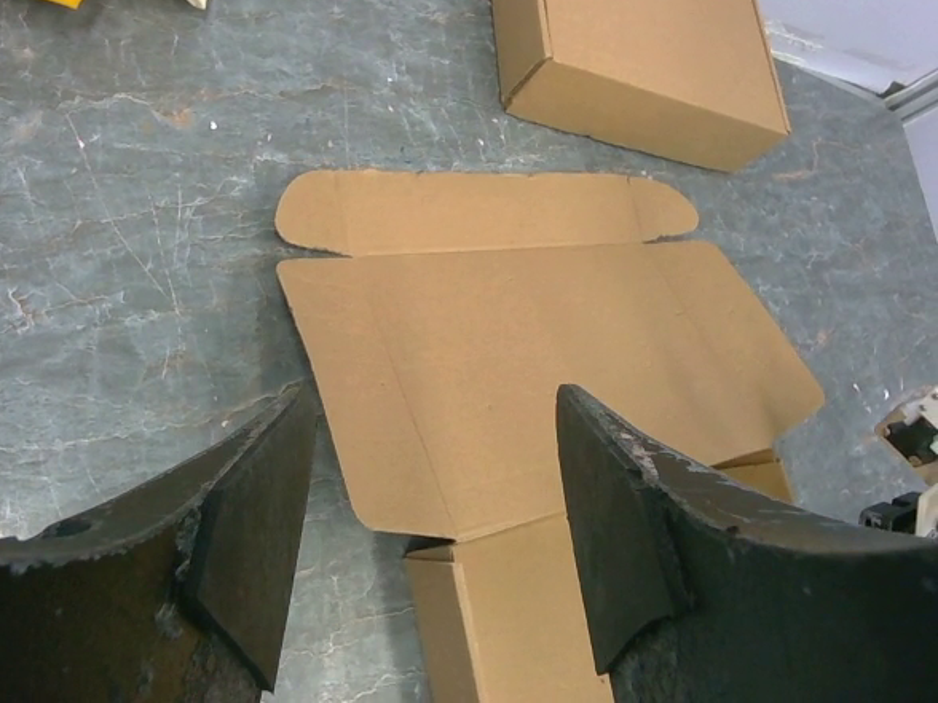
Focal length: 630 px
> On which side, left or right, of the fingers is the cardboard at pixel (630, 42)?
right
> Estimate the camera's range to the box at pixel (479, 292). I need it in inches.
15.6 in
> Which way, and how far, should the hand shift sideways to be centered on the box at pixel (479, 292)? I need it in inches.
right 1.2 in
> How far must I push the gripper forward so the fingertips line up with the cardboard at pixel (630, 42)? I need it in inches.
15.1 in
